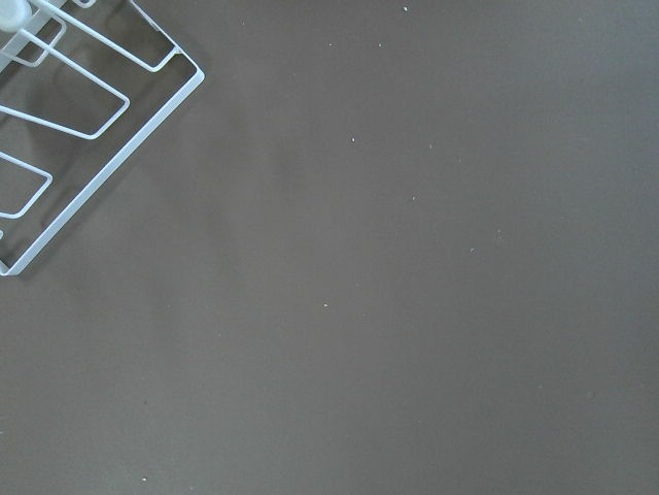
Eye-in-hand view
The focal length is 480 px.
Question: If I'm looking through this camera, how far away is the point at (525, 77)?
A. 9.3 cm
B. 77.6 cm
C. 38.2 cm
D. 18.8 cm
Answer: C. 38.2 cm

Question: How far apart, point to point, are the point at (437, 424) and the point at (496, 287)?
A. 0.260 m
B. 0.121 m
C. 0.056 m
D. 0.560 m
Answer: B. 0.121 m

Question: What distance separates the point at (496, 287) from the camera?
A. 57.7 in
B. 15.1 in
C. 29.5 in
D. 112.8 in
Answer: B. 15.1 in

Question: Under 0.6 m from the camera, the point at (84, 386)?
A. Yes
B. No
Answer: A. Yes

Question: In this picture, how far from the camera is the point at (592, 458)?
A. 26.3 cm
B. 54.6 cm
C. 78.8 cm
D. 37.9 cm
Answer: D. 37.9 cm

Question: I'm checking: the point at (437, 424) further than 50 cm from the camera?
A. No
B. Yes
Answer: A. No

